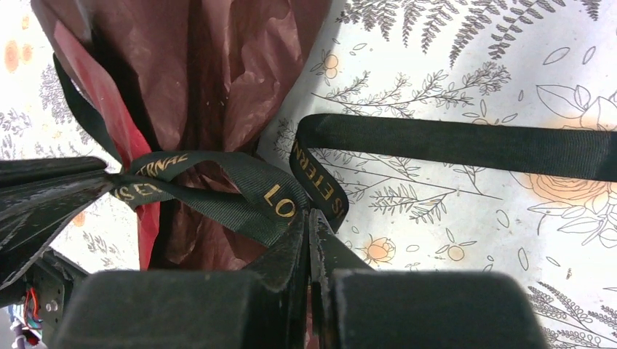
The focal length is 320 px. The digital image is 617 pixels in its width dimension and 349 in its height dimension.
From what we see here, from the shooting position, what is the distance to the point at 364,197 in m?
0.215

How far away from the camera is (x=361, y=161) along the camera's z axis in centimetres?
21.4

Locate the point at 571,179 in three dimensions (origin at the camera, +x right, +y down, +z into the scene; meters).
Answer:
(0.137, 0.001, 0.164)

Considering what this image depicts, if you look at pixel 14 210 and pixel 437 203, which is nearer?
pixel 14 210

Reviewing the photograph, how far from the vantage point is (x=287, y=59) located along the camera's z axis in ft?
0.601

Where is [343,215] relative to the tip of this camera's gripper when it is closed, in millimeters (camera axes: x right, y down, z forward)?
(21, 6, 57)

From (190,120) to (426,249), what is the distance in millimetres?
167

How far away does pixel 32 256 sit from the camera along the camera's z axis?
0.170 m

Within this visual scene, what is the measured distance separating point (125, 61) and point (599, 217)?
26.7 centimetres

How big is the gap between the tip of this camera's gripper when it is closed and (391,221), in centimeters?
8.0

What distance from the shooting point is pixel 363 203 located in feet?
0.705

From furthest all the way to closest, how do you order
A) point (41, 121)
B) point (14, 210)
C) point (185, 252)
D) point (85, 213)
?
point (41, 121)
point (85, 213)
point (185, 252)
point (14, 210)

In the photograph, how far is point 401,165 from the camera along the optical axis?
0.664 feet

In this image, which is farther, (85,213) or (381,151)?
(85,213)

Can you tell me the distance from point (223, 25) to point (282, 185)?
0.109 meters

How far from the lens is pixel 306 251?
0.098 metres

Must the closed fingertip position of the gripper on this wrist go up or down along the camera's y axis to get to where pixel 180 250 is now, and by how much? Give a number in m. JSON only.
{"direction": "down", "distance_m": 0.029}

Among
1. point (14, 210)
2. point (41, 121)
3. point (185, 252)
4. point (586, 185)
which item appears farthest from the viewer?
point (41, 121)

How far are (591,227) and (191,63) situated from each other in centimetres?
24.0

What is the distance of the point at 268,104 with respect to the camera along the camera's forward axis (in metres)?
0.188

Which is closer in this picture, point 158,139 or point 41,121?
point 158,139

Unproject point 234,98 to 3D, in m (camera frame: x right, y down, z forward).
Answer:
(-0.046, -0.048, 0.190)

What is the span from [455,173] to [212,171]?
0.142 m

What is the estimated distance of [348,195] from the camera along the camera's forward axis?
0.718 feet

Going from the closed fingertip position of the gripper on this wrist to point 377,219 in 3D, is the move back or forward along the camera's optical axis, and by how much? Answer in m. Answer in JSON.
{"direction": "forward", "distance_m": 0.062}

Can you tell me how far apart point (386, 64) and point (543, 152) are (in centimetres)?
10.3

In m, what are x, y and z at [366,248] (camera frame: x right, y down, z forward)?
(0.038, 0.048, 0.216)
